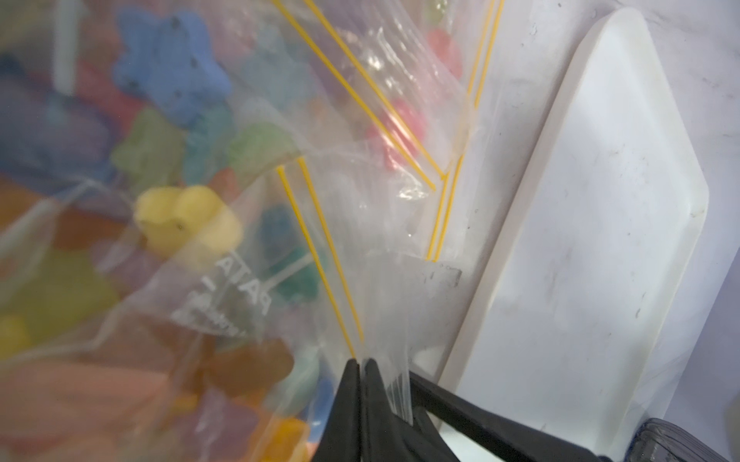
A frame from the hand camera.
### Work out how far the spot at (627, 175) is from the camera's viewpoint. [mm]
The camera is 191 millimeters from the spot at (627, 175).

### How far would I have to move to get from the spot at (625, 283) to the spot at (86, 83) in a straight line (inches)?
That's roughly 13 inches.

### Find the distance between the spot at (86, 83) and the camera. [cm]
I'd say 5 centimeters.

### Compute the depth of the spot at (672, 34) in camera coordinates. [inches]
It's about 7 inches away.

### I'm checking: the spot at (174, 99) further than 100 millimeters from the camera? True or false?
false

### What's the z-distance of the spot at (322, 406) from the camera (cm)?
Depth: 9 centimeters.

